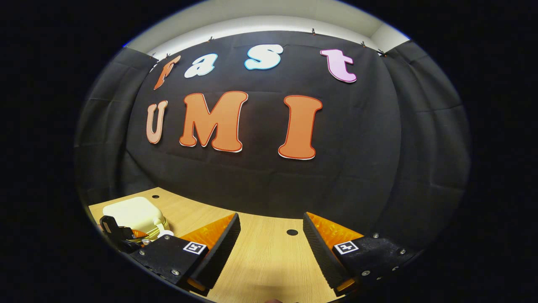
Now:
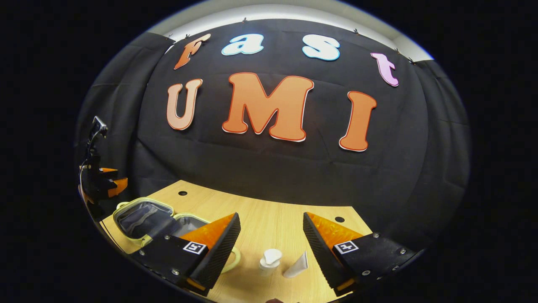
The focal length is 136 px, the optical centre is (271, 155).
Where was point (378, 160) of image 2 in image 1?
[334, 167]
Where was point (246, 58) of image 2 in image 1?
[200, 79]
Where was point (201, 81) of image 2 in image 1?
[166, 102]
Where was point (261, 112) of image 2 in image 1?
[205, 127]
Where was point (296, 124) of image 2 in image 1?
[233, 136]
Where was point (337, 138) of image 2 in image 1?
[277, 146]
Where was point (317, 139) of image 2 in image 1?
[256, 149]
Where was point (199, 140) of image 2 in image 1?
[166, 152]
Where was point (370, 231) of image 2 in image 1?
hidden
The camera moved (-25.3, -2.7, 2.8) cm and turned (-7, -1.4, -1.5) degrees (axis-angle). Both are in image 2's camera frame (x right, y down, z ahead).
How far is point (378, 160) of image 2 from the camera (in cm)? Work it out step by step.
Same point in image 1: (334, 167)
Lens distortion: too large to triangulate
Depth by eye ~ 53.3 cm
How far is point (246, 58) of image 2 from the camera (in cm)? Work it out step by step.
Same point in image 1: (200, 79)
Lens distortion: too large to triangulate
Depth by eye ~ 48.3 cm
